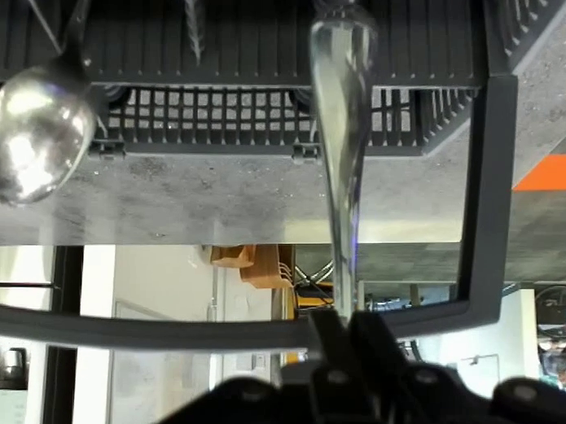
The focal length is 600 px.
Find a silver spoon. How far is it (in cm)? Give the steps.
Position in the image: (36, 133)
Edges: (5, 83), (96, 113)
Size in pixels = √((96 − 5)² + (113 − 83)²) = 96 px
Physical size ≈ 3.3 cm
Depth = focal length × physical size / size in pixels = 600 × 3.3 / 96 = 20.6 cm
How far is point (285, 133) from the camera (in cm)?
29.4
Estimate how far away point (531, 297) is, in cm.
654.6
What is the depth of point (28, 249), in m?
2.64
